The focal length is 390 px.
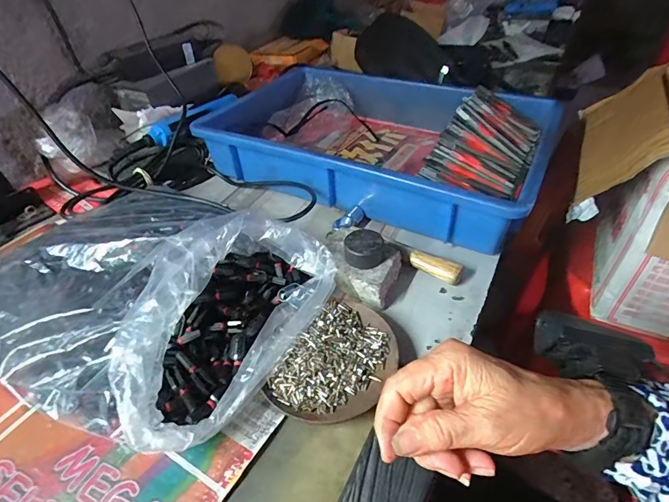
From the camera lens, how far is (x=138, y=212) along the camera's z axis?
417mm

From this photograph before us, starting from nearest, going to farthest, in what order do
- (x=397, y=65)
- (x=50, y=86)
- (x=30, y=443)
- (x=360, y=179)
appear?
(x=30, y=443)
(x=360, y=179)
(x=50, y=86)
(x=397, y=65)

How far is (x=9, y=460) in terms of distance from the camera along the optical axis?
280 millimetres

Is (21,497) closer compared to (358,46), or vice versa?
(21,497)

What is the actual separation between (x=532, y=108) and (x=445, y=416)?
0.501 meters

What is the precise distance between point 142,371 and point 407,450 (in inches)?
7.52

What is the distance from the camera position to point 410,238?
1.487 ft

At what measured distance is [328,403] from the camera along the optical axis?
0.293 metres

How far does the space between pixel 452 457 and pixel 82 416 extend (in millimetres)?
267

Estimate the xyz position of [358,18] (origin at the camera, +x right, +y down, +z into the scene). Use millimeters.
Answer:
(64, -631, 1057)

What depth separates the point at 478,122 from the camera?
485 mm

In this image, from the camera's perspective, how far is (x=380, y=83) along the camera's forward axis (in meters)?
0.662

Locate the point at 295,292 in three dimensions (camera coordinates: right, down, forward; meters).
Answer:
(-0.035, 0.038, 0.351)

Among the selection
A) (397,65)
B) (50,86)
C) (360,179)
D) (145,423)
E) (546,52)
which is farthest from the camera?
(546,52)

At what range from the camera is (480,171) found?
1.518 feet

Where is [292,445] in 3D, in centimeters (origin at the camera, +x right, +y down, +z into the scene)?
(-3.1, 14.2, 28.1)

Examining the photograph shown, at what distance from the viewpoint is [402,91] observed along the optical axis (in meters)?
0.650

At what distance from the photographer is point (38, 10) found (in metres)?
0.503

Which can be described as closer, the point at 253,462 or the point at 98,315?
the point at 253,462

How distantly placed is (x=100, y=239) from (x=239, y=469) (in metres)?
0.247

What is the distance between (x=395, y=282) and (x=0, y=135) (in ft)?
1.791

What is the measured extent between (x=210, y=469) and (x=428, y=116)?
611 millimetres

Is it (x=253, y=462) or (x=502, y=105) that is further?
(x=502, y=105)
